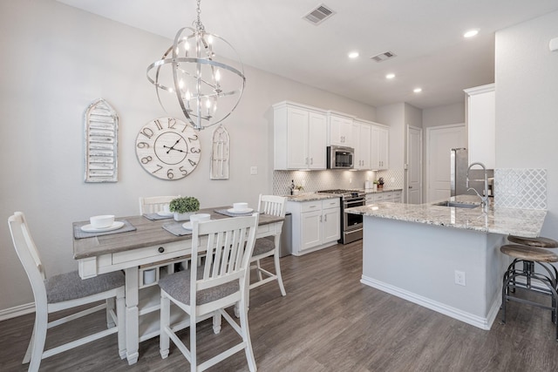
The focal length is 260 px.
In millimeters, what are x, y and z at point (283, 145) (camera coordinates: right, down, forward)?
(77, -643, 4227)

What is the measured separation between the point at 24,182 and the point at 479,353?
3983 mm

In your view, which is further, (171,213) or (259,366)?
(171,213)

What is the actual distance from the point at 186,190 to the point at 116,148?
3.03 ft

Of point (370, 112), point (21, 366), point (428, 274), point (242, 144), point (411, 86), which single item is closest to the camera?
point (21, 366)

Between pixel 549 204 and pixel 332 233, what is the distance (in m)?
2.68

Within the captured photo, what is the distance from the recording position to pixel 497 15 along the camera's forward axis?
8.98 ft

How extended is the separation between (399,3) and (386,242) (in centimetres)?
240

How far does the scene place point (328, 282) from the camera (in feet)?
10.1

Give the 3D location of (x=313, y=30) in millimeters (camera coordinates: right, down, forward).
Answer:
(400, -1802, 3062)

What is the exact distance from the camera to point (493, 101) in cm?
320

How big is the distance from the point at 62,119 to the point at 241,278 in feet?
7.82

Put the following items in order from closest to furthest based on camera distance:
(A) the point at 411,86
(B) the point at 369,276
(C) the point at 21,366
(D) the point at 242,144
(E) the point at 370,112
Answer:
(C) the point at 21,366, (B) the point at 369,276, (D) the point at 242,144, (A) the point at 411,86, (E) the point at 370,112

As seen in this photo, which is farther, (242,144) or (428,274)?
(242,144)

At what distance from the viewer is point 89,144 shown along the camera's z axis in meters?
2.71

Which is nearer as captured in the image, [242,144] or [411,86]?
[242,144]

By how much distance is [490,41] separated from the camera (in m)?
3.28

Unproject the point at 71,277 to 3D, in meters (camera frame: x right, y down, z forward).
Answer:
(-1.45, 0.64, 1.85)

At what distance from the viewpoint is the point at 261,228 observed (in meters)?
2.29

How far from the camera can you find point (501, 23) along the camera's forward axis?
2.89 meters

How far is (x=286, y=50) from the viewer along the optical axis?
356 centimetres

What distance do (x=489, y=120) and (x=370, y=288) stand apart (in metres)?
2.53

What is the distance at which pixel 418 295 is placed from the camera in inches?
102
